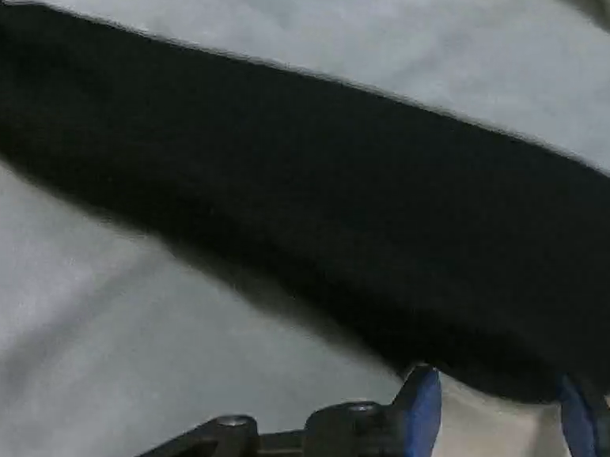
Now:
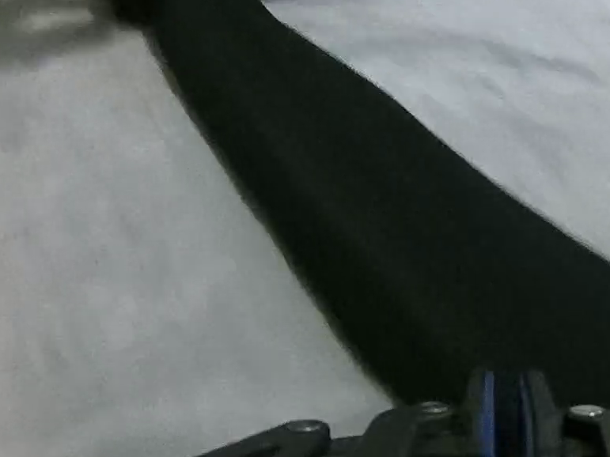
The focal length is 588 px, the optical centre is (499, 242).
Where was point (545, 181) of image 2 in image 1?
[267, 28]
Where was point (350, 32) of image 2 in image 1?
out of view
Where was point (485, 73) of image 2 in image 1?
out of view
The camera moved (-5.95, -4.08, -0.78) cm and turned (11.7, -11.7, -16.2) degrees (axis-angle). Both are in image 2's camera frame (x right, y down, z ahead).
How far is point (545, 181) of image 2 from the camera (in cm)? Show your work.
Same point in image 1: (267, 28)
Lens distortion: too large to triangulate
Estimated depth ≈ 32.2 cm
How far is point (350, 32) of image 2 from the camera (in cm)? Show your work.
Same point in image 1: out of view, so can't triangulate
Estimated depth ≈ 35.9 cm
